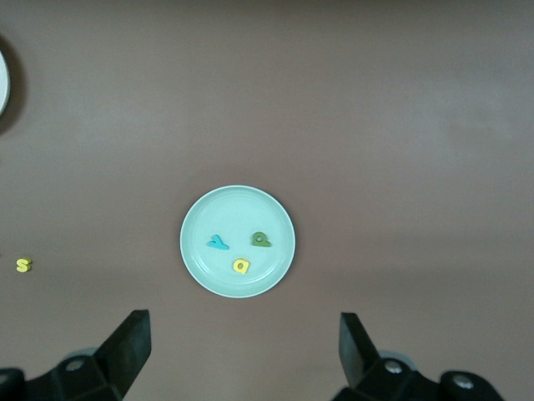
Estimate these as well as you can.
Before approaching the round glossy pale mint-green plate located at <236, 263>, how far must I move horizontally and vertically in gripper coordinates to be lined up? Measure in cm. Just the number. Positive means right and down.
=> [-4, 10]
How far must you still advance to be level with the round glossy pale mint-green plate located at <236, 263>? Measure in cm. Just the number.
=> 41
